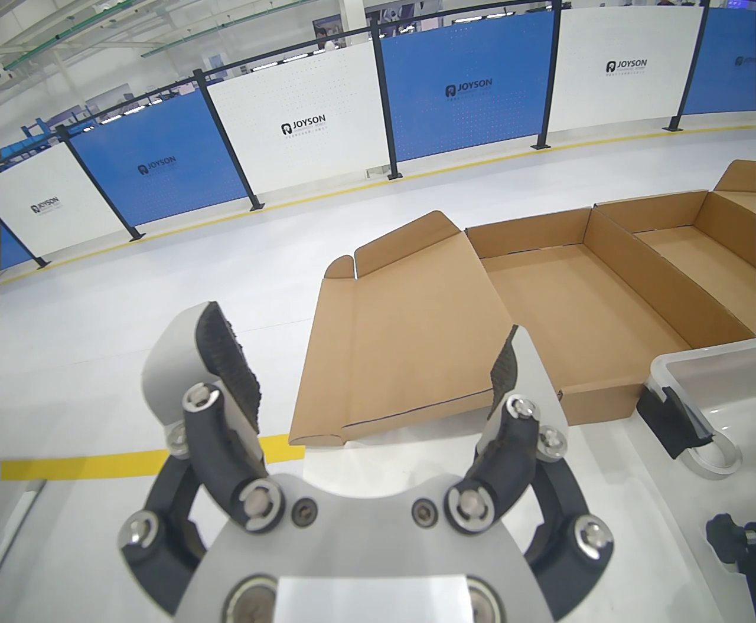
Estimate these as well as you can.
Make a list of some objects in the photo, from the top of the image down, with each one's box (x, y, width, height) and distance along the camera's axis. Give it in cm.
blue partition panel: [382, 12, 171, 149]; 223.8 cm
white partition panel: [208, 43, 181, 150]; 235.5 cm
blue partition panel: [72, 91, 174, 134]; 253.3 cm
open cardboard box: [289, 208, 464, 237]; 37.1 cm

